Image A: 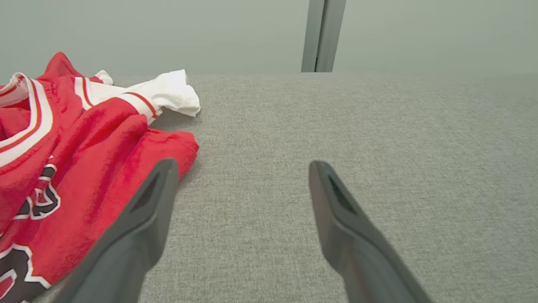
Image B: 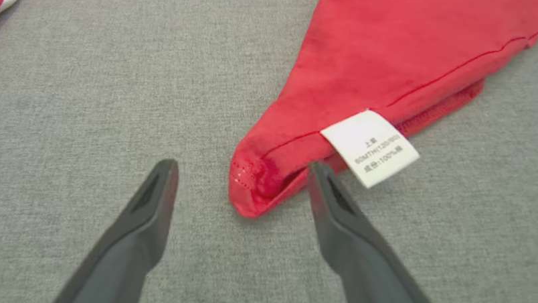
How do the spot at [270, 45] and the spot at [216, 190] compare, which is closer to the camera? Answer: the spot at [216, 190]
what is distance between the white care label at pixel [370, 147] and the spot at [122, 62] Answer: 153 millimetres
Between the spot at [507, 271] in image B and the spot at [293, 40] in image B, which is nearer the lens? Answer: the spot at [507, 271] in image B
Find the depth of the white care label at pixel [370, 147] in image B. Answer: 141 millimetres
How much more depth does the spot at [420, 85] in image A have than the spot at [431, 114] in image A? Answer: 74 millimetres
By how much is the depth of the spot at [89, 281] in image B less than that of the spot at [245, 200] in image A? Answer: 177 millimetres
